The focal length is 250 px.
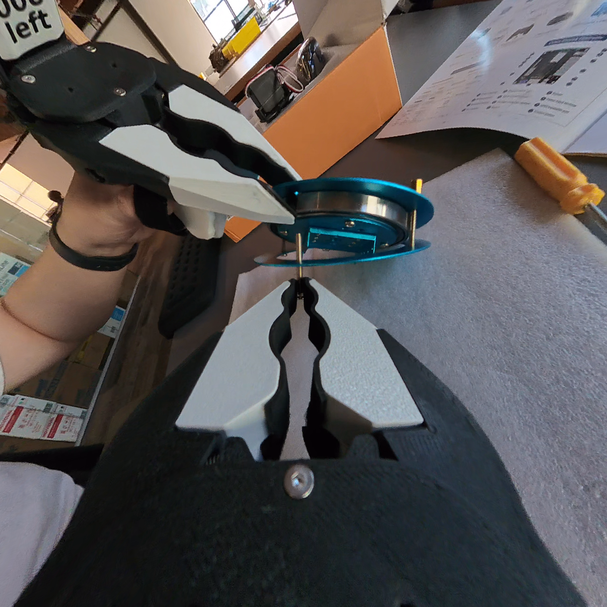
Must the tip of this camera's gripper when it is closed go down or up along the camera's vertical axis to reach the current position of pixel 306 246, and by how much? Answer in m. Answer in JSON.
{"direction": "up", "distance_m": 0.024}

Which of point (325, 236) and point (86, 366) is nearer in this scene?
point (325, 236)

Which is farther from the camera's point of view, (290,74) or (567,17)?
(290,74)

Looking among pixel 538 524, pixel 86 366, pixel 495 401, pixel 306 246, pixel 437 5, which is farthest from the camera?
pixel 86 366

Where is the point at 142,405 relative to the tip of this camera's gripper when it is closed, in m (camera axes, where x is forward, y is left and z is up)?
(-0.084, 0.042, -0.041)

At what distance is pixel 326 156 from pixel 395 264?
8.54 inches

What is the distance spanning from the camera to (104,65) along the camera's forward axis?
143 mm

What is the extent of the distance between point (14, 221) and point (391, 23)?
3.353 metres

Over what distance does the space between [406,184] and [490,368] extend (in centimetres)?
18.6

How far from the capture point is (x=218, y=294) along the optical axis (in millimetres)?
338

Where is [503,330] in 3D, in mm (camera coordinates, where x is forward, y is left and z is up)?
(136, -107, -15)

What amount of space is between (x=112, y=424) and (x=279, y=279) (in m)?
2.110

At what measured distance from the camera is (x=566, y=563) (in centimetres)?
8.9

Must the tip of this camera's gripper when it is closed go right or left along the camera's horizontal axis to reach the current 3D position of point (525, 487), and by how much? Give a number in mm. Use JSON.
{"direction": "right", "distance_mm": 92}

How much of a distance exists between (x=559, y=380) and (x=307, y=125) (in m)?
0.330

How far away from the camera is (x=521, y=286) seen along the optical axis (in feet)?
0.468

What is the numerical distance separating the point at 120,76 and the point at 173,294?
0.261 meters

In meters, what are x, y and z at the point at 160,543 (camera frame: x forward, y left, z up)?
(0.042, 0.024, -0.040)

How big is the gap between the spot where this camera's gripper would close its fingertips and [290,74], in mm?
345

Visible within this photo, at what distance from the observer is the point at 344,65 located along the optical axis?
0.276m

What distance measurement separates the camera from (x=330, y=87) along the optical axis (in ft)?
0.937

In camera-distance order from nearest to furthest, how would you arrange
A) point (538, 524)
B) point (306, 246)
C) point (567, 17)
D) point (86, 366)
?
point (538, 524), point (306, 246), point (567, 17), point (86, 366)

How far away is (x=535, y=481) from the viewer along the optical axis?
4.04 inches

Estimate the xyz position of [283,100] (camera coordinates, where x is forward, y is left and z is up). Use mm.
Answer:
(357, 28, 285)

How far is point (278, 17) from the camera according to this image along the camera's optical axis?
1.729m

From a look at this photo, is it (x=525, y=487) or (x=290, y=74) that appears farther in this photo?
(x=290, y=74)

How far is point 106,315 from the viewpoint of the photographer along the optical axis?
0.311 m
